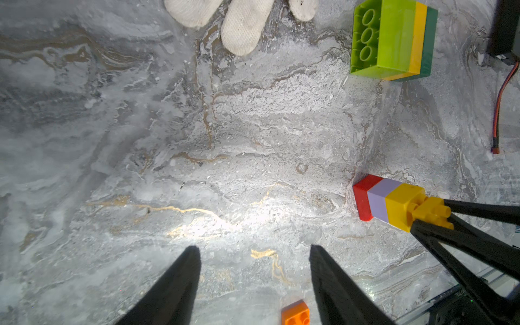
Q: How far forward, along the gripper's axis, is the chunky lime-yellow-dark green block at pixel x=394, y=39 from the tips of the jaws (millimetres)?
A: 144
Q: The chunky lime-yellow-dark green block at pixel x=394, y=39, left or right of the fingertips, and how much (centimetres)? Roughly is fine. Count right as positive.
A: 14
